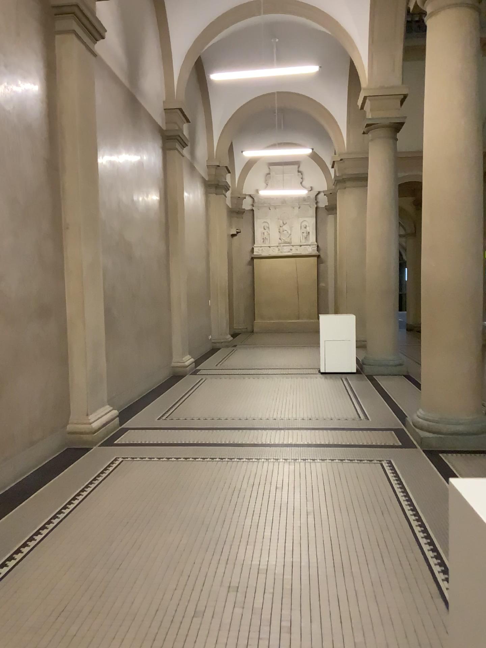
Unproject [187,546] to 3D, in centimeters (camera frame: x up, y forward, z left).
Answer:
(-128, 307, 32)

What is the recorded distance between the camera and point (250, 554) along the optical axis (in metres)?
2.97

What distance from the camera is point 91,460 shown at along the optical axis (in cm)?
464

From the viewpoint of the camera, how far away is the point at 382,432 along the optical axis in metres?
4.98

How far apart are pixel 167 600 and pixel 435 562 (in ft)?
4.40

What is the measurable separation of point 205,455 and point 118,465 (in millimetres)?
746

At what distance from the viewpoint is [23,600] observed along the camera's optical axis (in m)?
2.61

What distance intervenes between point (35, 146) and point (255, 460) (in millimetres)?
3253

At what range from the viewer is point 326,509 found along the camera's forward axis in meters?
3.56

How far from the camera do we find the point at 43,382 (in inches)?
190

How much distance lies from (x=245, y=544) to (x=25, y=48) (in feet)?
13.5

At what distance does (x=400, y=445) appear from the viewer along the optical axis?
4.72 metres

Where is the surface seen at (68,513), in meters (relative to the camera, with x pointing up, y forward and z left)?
(-1.28, 3.59, 1.17)

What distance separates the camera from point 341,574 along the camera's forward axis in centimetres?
275

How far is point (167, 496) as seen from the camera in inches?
151

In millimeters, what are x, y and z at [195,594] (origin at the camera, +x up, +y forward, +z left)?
(-1320, 2604, 238)
